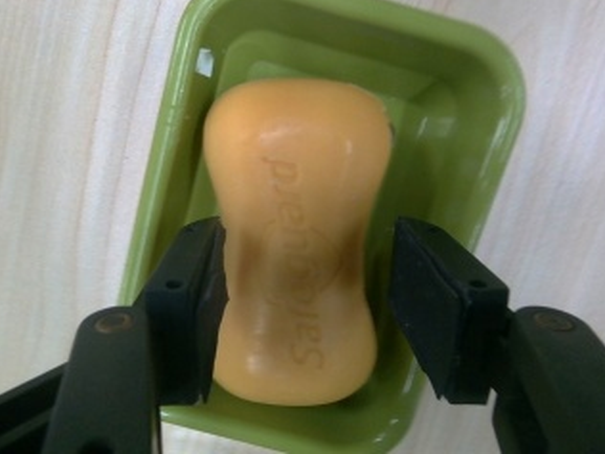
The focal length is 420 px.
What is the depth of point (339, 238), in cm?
9.0
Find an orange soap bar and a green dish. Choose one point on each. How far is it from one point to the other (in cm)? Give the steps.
Orange soap bar: pixel (297, 135), depth: about 8.5 cm
Green dish: pixel (435, 66), depth: about 11.7 cm
Difference in the image plane: about 4.9 cm
Depth difference = 11.7 - 8.5 = 3.2 cm
Straight-line distance = sqrt(difference in the image plane^2 + depth difference^2) = sqrt(4.9^2 + 3.2^2) = 5.9 cm
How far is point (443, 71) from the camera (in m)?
0.12
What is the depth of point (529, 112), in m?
0.14
